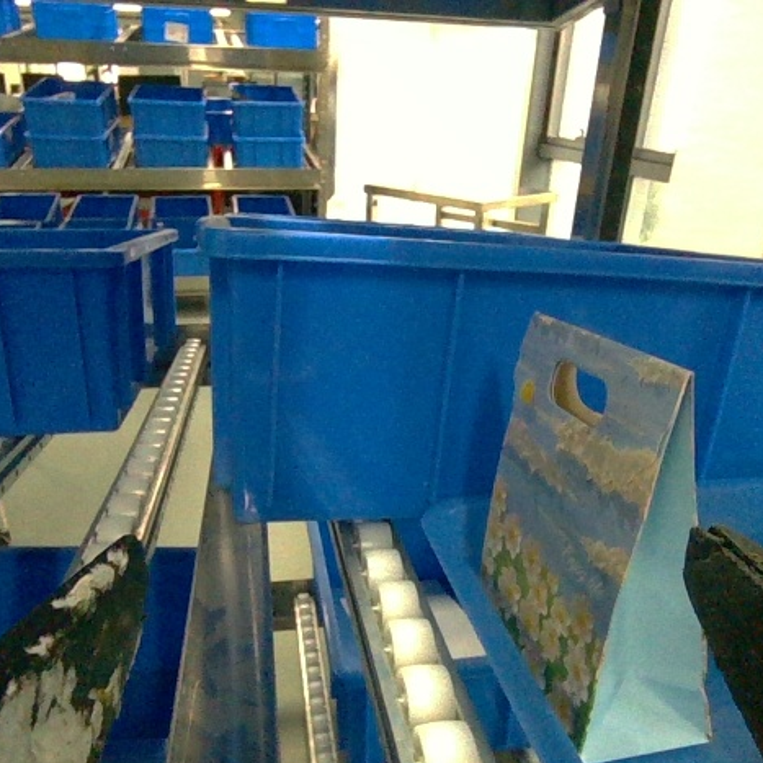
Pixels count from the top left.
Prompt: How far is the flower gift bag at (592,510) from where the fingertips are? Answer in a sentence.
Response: The separation between the fingertips and the flower gift bag at (592,510) measures 17.2 cm.

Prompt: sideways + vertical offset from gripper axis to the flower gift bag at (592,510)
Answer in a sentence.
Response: To center the flower gift bag at (592,510) on the tool axis, the gripper moves 7.9 cm right and 9.3 cm down.

